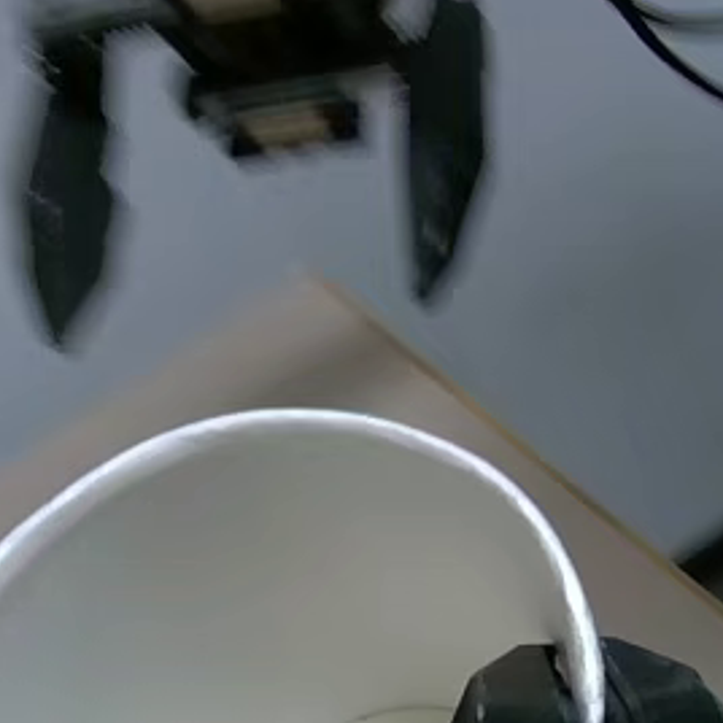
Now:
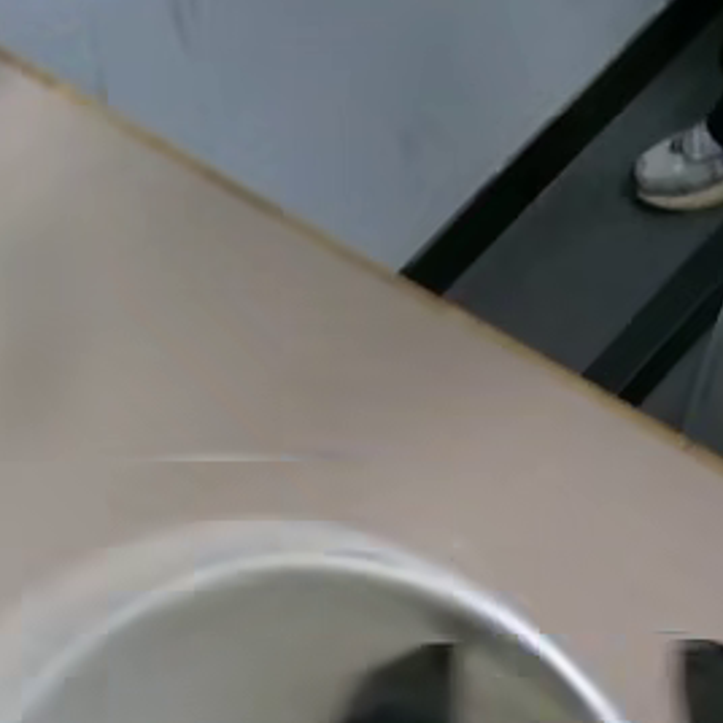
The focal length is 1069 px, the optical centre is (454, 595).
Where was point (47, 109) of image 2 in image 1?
[452, 411]
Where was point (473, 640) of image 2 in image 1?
on the gripper
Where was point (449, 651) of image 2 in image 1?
on the gripper
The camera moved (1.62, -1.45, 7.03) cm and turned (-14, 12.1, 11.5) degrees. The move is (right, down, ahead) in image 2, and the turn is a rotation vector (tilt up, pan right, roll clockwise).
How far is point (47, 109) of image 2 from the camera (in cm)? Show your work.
In image 1: (452, 411)
Lens distortion: too large to triangulate
Depth ≈ 37.5 cm
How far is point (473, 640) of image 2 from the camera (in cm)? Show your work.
In image 1: it moves with the camera, so can't triangulate
Depth ≈ 9.6 cm
